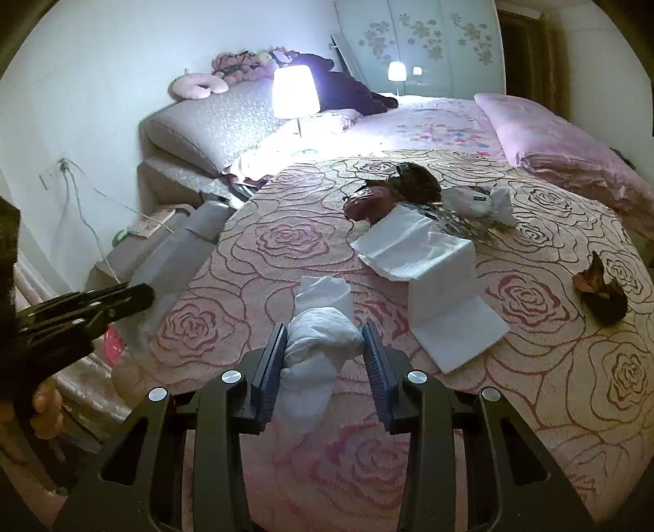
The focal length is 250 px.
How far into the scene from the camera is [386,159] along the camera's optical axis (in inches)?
14.67

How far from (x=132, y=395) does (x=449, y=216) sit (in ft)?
1.09

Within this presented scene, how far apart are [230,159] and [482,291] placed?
3.483ft

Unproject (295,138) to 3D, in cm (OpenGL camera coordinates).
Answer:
(-13.6, 60.7, -105.6)

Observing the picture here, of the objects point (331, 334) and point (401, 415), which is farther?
point (331, 334)

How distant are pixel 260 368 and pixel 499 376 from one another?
0.14 m

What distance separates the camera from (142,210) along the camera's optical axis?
99.6cm

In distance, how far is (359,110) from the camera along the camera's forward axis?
51.27 inches

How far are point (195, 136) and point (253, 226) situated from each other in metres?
0.90

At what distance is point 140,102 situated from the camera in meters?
0.79

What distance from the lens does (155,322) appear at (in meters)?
0.16

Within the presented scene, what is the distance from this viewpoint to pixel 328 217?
272 millimetres

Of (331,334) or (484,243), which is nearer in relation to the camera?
(331,334)

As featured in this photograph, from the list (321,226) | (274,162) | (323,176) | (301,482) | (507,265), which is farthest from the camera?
(274,162)

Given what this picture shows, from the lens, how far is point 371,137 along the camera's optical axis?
0.93 metres

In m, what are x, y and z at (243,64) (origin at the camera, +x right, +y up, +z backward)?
(-0.536, 1.344, -1.183)

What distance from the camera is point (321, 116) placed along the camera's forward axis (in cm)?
113.0
